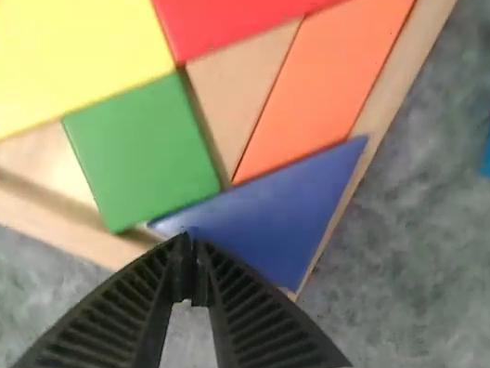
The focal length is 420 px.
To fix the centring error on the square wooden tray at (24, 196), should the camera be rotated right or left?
left
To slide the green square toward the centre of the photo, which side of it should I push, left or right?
left
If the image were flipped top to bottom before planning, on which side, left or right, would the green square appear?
left
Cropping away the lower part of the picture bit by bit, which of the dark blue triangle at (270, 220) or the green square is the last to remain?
the green square
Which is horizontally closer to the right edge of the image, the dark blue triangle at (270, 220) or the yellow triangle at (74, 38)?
the dark blue triangle
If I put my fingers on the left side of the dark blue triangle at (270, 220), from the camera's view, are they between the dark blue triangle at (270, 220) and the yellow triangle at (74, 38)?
yes
